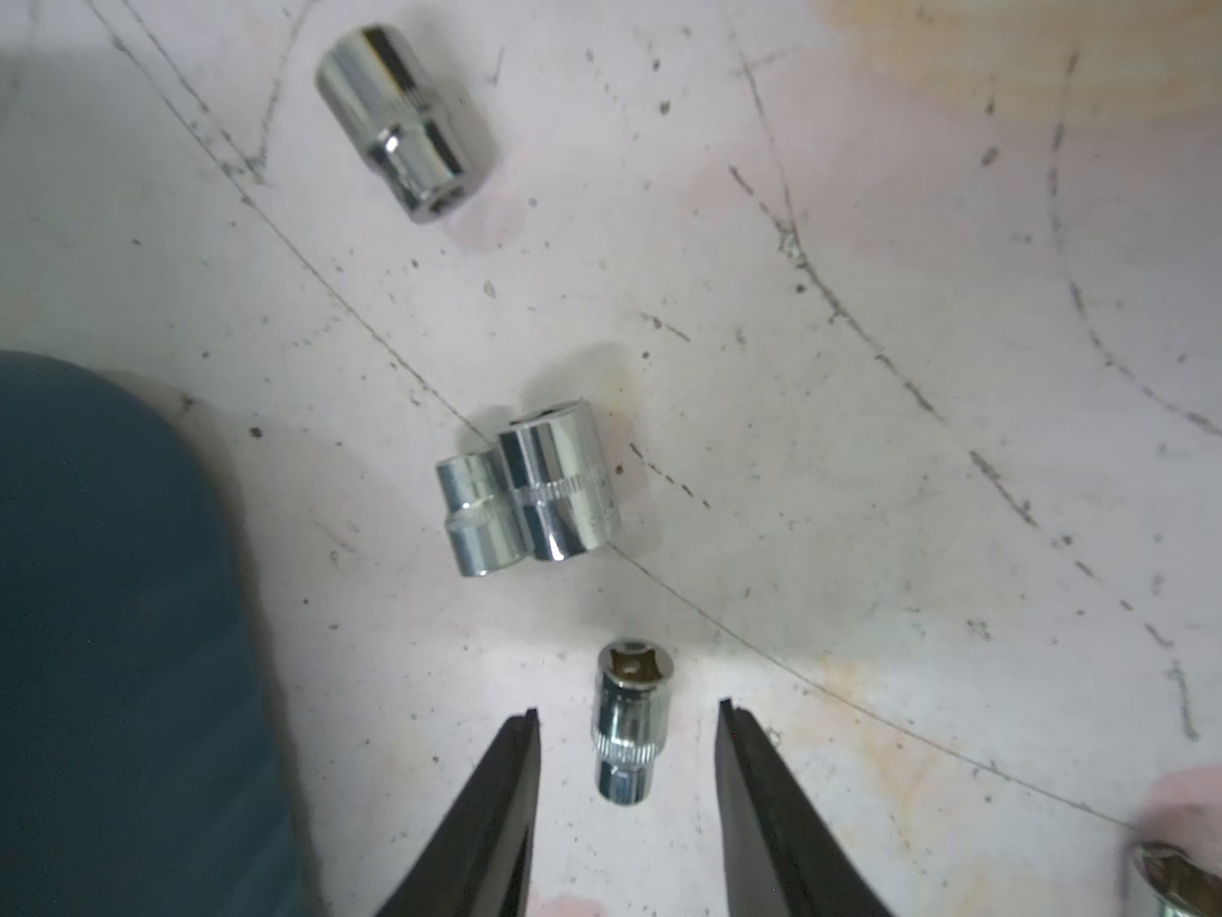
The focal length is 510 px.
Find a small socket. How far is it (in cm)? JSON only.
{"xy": [622, 730], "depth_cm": 10.7}
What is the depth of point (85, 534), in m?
0.081
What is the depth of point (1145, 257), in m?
0.098
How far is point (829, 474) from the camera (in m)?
0.110
